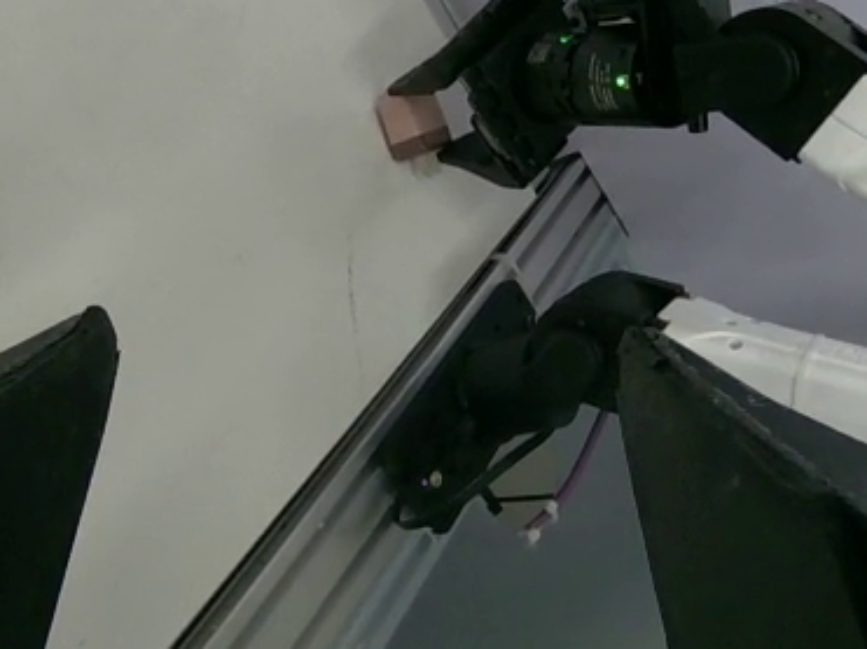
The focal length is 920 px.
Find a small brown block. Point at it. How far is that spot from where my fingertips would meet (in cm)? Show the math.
Where the fingertips would meet: at (364, 341), depth ≈ 14.9 cm
Small brown block: at (412, 122), depth ≈ 63.3 cm
Forward = object depth − fingertip depth = 63.3 − 14.9 = 48.4 cm
Right of the fingertips ≈ 1.4 cm
Down from the fingertips ≈ -9.4 cm
Straight-line distance = √(forward² + right² + down²) = √(48.4² + 1.4² + (-9.4)²) = 49.3 cm
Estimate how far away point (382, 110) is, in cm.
64.2
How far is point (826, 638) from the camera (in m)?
0.076
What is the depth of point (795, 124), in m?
0.425
